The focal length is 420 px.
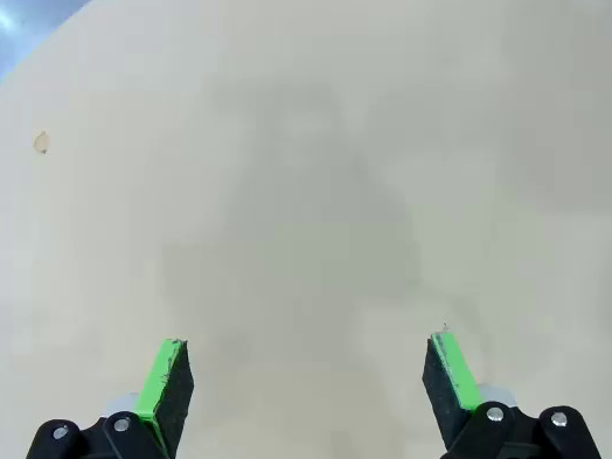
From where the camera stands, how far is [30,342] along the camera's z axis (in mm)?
272

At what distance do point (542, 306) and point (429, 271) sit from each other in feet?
0.260

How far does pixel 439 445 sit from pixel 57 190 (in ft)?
1.058

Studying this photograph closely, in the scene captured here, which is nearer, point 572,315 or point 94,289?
point 572,315

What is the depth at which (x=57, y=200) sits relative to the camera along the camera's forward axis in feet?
0.926

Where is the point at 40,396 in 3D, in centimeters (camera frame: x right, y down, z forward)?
(-20.7, 13.0, 26.7)

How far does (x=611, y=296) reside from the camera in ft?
0.754

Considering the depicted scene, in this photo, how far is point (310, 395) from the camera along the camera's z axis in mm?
247

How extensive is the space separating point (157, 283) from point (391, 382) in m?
0.162

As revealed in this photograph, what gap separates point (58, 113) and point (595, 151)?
40.4 cm

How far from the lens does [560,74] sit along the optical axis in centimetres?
25.1

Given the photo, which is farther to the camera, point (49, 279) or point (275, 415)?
point (49, 279)

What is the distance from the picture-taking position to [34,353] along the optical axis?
0.889 ft

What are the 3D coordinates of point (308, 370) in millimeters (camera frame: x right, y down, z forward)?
(2, 86, 249)

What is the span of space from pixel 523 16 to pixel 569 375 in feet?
0.841

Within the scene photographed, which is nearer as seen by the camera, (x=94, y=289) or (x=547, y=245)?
(x=547, y=245)

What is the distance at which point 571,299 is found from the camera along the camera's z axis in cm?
23.4

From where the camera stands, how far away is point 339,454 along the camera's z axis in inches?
9.44

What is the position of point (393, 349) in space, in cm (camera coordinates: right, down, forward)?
(5.2, 7.2, 24.4)

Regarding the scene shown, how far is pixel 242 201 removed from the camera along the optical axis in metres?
0.265
